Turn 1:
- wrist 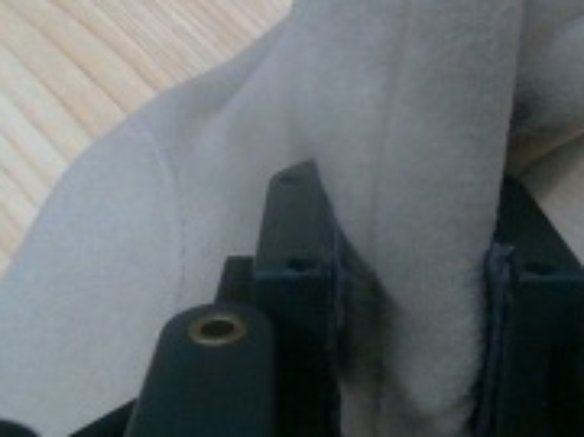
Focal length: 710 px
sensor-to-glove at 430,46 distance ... 0.081 m
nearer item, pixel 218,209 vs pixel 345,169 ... pixel 345,169
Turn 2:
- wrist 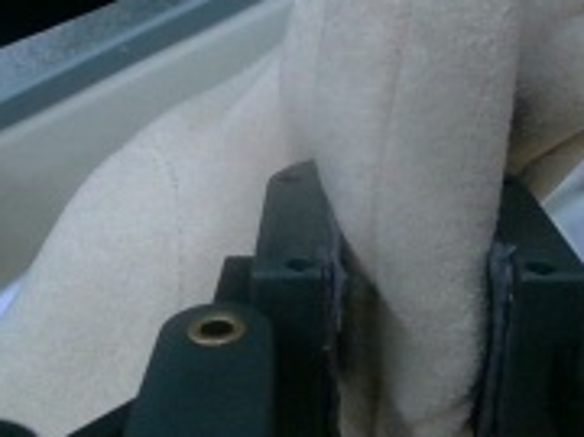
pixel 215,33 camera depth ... 0.254 m
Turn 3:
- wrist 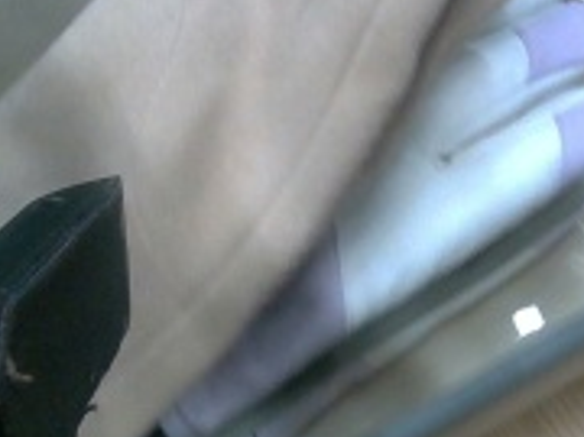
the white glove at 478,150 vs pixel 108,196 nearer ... pixel 108,196
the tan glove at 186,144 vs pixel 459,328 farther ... pixel 459,328
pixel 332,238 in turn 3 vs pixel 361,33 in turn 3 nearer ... pixel 361,33 in turn 3
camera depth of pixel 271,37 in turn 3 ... 0.159 m
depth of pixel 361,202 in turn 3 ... 0.172 m
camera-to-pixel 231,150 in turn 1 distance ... 0.143 m
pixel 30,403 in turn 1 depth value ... 0.119 m
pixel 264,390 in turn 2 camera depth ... 0.063 m
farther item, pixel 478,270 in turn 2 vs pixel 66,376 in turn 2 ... pixel 66,376 in turn 2
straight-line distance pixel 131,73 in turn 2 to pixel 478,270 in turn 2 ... 0.190 m
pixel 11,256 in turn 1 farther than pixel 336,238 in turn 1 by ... 0.061 m
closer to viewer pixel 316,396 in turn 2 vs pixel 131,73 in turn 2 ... pixel 316,396 in turn 2
